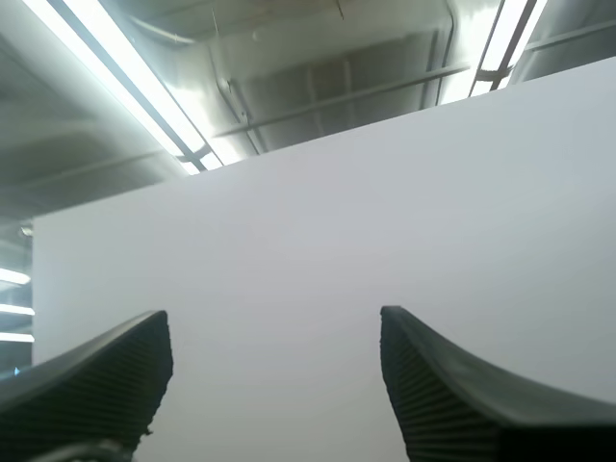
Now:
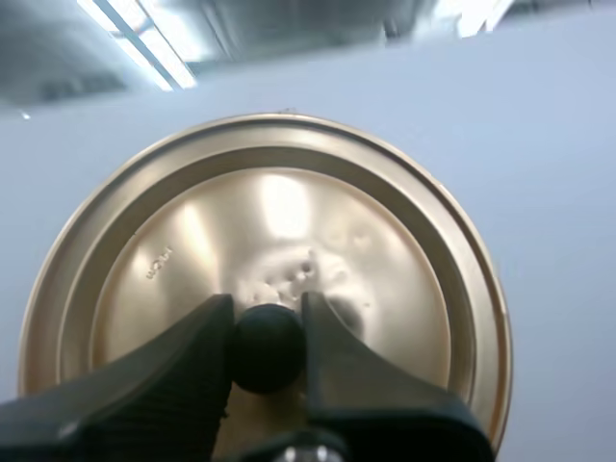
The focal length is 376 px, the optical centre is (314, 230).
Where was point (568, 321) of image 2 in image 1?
[495, 266]
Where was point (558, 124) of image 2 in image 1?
[474, 153]
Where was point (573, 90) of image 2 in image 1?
[480, 134]
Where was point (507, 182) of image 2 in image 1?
[446, 187]
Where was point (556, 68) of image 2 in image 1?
[468, 124]
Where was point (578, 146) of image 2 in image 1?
[487, 164]
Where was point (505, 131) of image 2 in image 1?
[442, 160]
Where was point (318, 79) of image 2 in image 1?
[331, 143]
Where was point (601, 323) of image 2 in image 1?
[517, 266]
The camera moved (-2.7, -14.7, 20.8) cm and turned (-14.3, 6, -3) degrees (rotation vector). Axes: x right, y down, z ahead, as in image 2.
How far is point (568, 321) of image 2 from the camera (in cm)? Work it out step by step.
Match in image 1: (495, 266)
Lens distortion: small
Without the rotation = (495, 266) rotated by (14.3, -6, 3) degrees = (450, 180)
Parallax in y = 180 − 321 = -141 px
Pixels from centre = 180 − 230 = -50 px
Depth = (focal length × move down − pixels from centre × move ahead) / parallax = (376 × (-14.7) − (-50) × 20.8) / (-141) = (-5527.2 − (-1040)) / (-141) = -4487.2 / (-141) = 31.8 cm
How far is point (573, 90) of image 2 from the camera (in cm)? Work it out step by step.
Match in image 1: (480, 134)
Lens distortion: small
Without the rotation = (480, 134) rotated by (14.3, -6, 3) degrees = (456, 40)
Parallax in x = 456 − 573 = -117 px
Pixels from centre = 456 − 314 = 142 px
Depth = (focal length × move right − pixels from centre × move ahead) / parallax = (376 × (-2.7) − 142 × 20.8) / (-117) = (-1015.2 − 2953.6) / (-117) = -3968.8 / (-117) = 33.9 cm
